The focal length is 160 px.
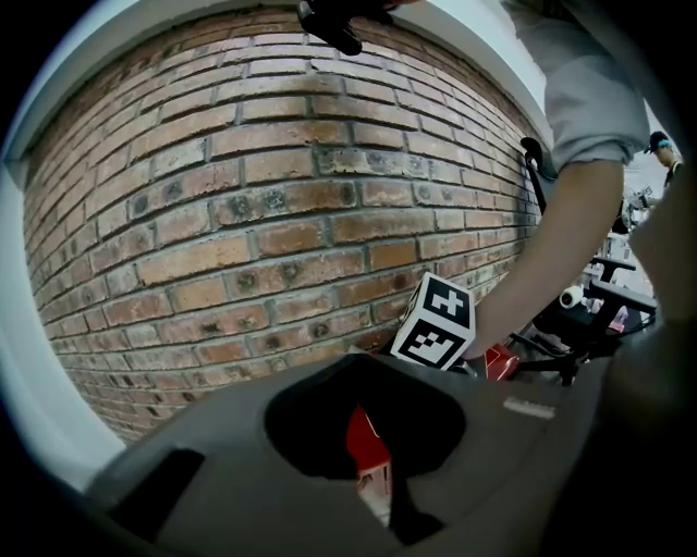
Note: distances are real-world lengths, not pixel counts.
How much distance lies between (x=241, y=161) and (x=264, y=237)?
133 millimetres

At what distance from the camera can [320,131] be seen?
22.7cm

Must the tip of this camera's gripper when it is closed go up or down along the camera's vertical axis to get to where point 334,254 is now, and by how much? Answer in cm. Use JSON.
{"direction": "up", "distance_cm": 9.4}

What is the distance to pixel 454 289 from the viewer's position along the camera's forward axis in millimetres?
168

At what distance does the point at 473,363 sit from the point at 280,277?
321 millimetres

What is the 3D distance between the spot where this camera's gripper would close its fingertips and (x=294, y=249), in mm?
206

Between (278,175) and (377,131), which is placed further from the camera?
(377,131)

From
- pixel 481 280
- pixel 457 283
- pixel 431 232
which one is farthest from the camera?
pixel 481 280

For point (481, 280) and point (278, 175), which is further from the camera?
point (481, 280)

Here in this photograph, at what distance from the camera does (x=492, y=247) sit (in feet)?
1.459

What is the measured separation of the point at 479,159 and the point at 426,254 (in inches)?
14.76

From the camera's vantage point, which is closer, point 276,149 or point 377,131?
point 276,149

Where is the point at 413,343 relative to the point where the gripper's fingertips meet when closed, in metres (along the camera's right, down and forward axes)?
(0.055, 0.014, 0.045)

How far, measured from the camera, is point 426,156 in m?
0.300

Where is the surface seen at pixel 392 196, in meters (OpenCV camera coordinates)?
(0.080, -0.157, 0.295)

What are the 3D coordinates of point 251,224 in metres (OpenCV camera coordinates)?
(-0.158, -0.083, 0.230)

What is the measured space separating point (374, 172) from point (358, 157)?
0.039 metres

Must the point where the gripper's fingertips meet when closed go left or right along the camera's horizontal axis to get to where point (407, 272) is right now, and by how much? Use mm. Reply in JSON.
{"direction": "right", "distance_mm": 114}

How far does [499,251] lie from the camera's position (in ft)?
1.531

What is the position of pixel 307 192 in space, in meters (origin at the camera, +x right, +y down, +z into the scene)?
(-0.071, -0.139, 0.247)

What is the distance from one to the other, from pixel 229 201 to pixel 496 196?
0.719 metres

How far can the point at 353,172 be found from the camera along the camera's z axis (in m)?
0.262

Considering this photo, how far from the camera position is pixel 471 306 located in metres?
0.152

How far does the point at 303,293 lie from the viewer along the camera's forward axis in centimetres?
28.1

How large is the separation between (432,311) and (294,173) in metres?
0.277

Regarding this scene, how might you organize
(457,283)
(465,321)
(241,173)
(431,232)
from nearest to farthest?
(465,321) < (241,173) < (431,232) < (457,283)

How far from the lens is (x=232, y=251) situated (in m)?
0.228
